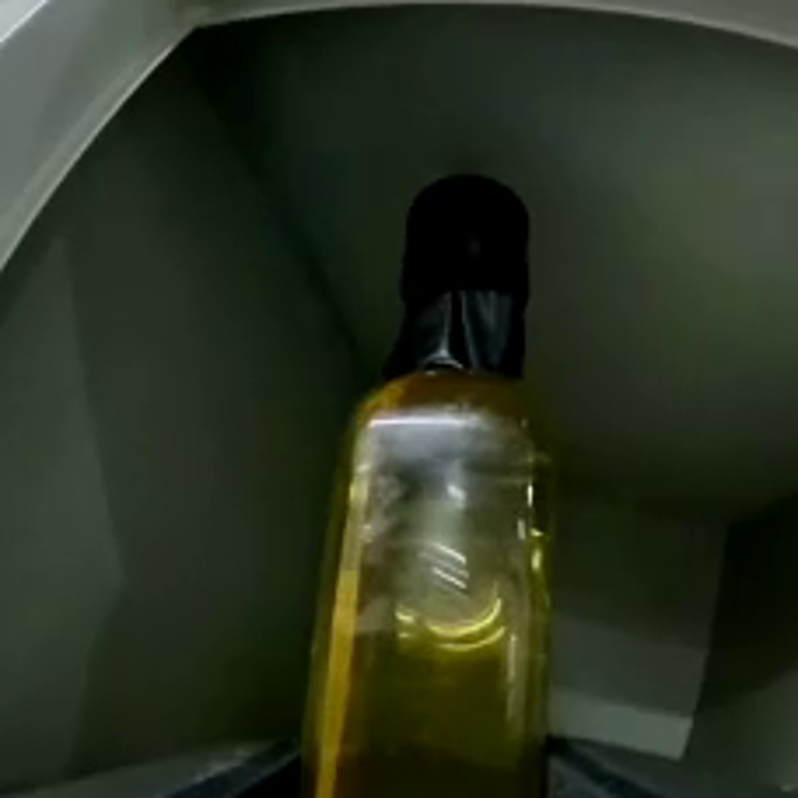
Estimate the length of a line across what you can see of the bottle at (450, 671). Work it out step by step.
True size: about 4.1 cm
Edges: (313, 661), (543, 678)
Size in the image = sqrt((543 - 313)^2 + (678 - 661)^2) = 231 px
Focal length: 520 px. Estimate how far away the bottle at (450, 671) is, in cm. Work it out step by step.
Distance = focal length * true size / size in the image = 520 * 4.1 / 231 = 9.2 cm
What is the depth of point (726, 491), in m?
0.329
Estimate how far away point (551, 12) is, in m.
0.082
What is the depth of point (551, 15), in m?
0.083
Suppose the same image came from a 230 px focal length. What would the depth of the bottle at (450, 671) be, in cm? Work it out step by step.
Distance = focal length * true size / size in the image = 230 * 4.1 / 231 = 4.1 cm
